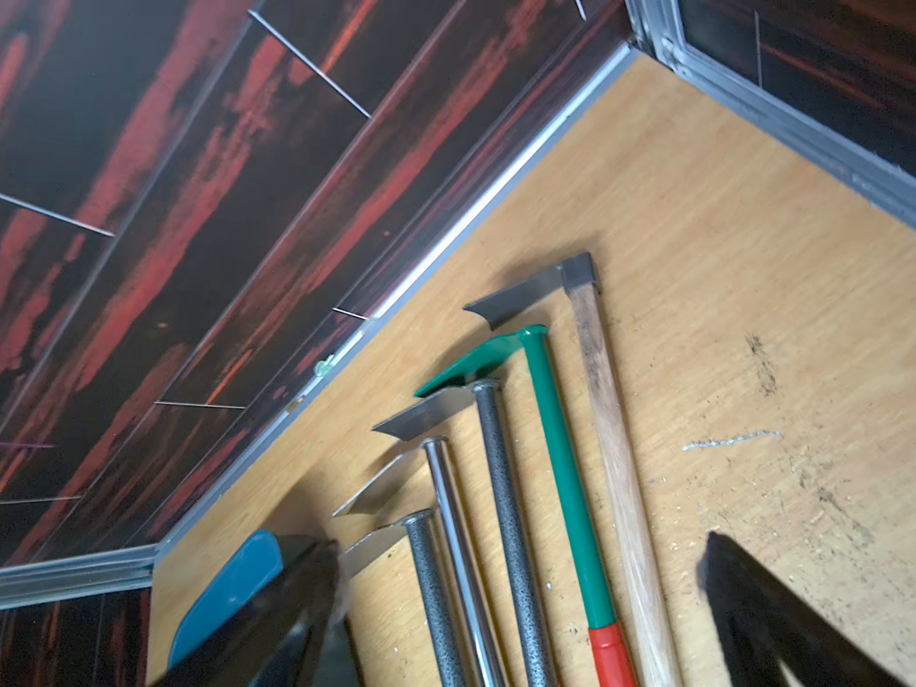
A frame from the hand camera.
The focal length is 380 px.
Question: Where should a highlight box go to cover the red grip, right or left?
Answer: Right.

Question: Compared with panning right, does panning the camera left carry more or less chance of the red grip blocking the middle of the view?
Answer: Less.

